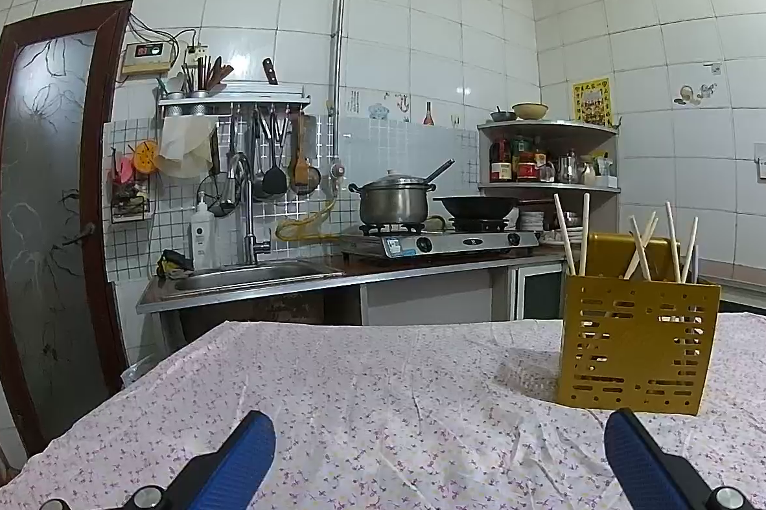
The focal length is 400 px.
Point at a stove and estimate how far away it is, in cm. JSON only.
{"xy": [389, 244], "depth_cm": 122.2}
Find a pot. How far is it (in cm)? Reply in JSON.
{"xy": [392, 200], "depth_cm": 134.6}
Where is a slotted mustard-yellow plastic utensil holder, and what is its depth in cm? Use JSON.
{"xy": [637, 341], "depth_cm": 33.9}
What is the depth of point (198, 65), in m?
1.07
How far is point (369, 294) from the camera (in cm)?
116.1
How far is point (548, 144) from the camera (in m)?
2.07
